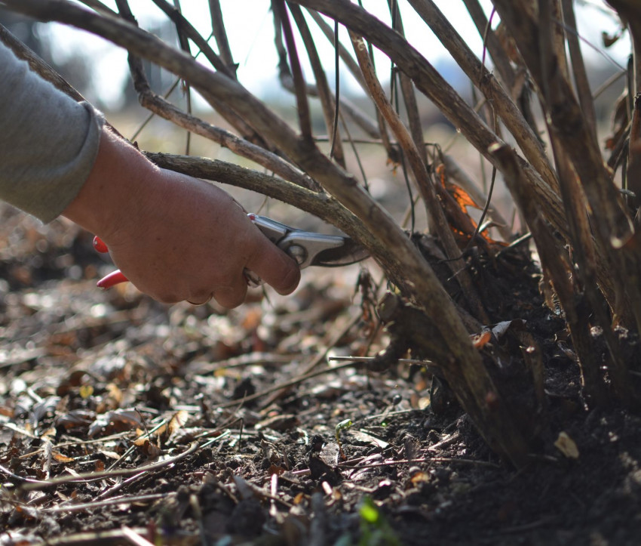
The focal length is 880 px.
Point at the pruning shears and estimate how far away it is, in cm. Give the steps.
Location: (286, 242)
Edges: (96, 249), (365, 249)
Apparent span = 365 - 96 = 269 px
Actual span ~ 20.0 cm
Distance = focal length * actual span / apparent span = 880 * 20.0 / 269 = 65.4 cm
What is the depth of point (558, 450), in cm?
51.2
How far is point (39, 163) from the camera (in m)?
0.551
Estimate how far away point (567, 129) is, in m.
0.477
